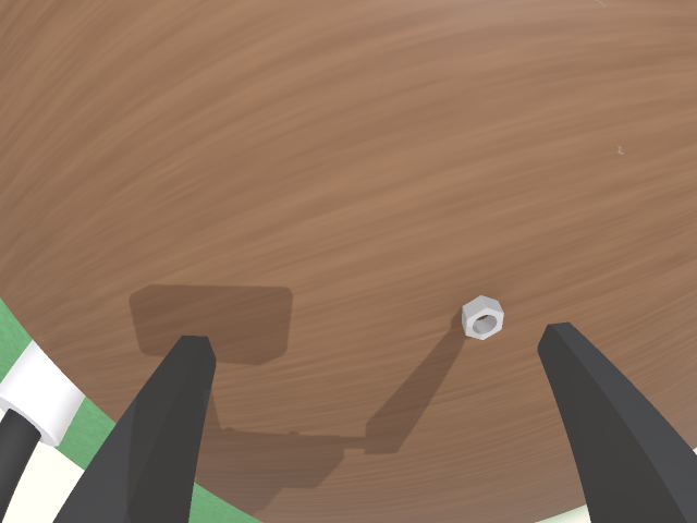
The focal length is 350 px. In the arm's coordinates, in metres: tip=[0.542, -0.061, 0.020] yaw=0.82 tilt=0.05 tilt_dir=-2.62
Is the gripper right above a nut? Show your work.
Nut: at (484, 324)
Where the gripper would land: (378, 266)
Error right in the picture: about 0.047 m
Error up in the picture: about -0.029 m
Picture right, in the arm's axes = (cos(yaw), sin(yaw)) = (cos(0.82), sin(0.82)) = (0.682, 0.731)
Picture up, in the arm's axes = (-sin(yaw), cos(yaw)) = (-0.731, 0.682)
Move = error right * picture right + error up * picture up = 0.047 * (0.682, 0.731) + (-0.029) * (-0.731, 0.682) = (0.053, 0.015) m
Goal = tip + move = (0.542, -0.061) + (0.053, 0.015) = (0.595, -0.046) m
Length of the move = sqrt(0.053^2 + 0.015^2) = 0.055 m
Lined up (within 0.02 m)? 0.055 >= 0.02, so no
